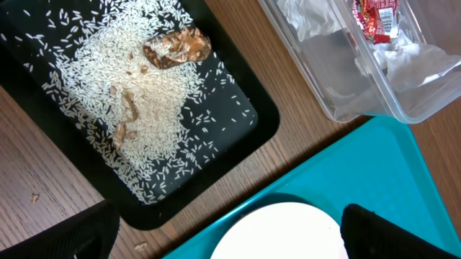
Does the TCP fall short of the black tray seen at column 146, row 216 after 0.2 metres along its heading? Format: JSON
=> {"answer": false}
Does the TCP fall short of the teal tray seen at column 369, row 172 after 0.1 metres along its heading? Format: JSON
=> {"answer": true}
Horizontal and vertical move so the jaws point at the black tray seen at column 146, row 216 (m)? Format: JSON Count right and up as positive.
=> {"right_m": -0.088, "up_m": -0.115}
